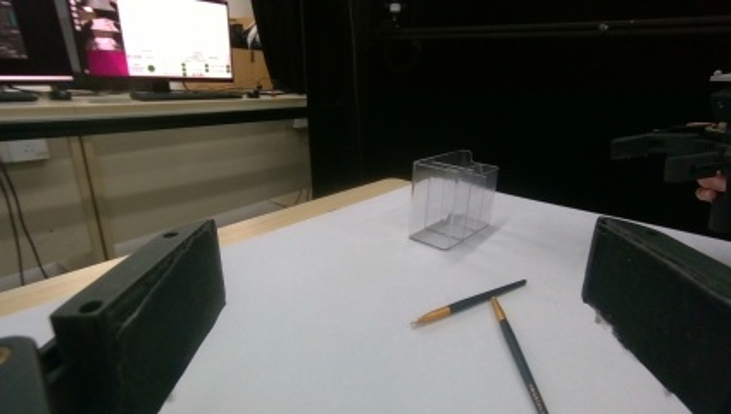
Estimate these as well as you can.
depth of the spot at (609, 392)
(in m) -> 0.255 meters or so.
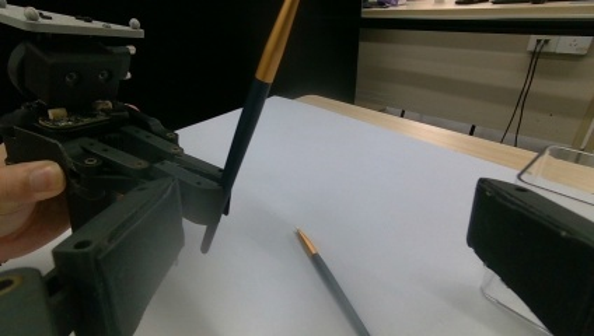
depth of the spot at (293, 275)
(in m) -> 0.249 meters or so.
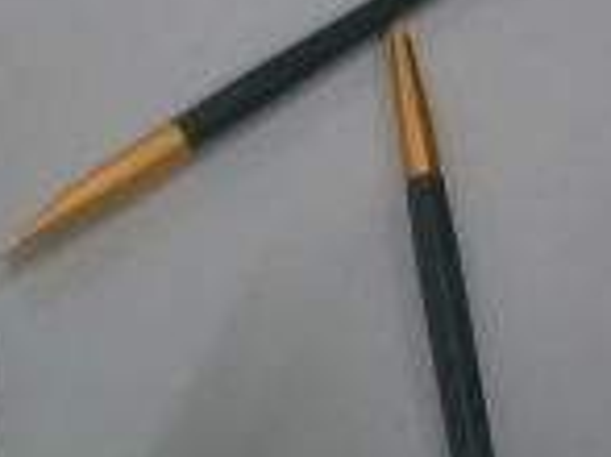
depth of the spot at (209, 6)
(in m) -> 0.195 meters or so.
